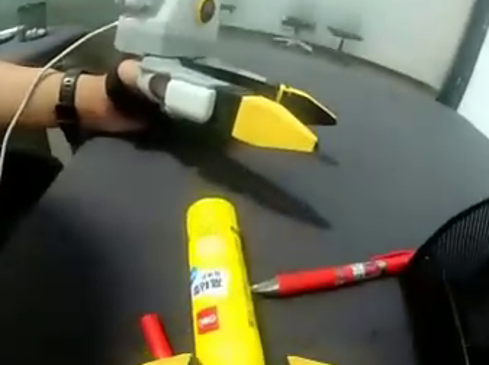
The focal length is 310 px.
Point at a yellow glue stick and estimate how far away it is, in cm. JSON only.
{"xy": [229, 357], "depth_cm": 11.6}
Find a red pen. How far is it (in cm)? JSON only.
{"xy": [327, 277], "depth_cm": 17.5}
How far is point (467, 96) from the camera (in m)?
0.60
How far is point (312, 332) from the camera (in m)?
0.16
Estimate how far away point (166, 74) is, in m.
0.19
